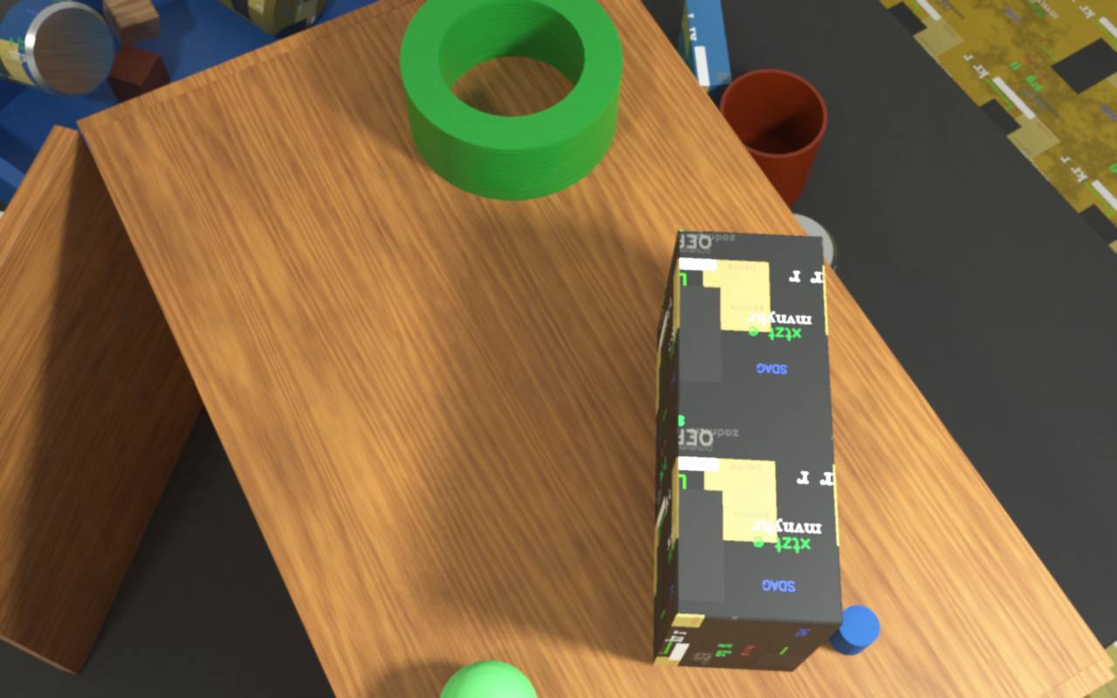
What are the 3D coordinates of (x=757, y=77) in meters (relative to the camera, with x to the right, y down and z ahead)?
(0.161, -0.220, 0.985)

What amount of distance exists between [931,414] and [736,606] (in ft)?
0.641

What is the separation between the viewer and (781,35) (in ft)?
3.630

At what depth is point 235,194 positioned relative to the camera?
645 mm

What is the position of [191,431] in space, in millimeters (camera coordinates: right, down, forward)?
(-283, 64, 935)

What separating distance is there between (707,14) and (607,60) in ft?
1.405

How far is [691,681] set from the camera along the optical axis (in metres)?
0.542

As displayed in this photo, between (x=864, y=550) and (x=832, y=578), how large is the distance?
0.377 ft

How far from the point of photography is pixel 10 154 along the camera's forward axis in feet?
3.397

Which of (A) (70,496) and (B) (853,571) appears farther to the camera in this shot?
(A) (70,496)

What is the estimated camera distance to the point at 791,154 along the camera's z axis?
947 mm

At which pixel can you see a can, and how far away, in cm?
(55, 46), 92.8 cm

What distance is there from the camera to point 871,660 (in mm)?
547

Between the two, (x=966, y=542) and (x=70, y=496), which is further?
(x=70, y=496)

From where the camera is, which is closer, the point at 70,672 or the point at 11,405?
the point at 11,405

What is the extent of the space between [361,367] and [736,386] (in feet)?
0.666

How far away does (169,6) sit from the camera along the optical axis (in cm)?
110.5

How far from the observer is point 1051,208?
40.67 inches
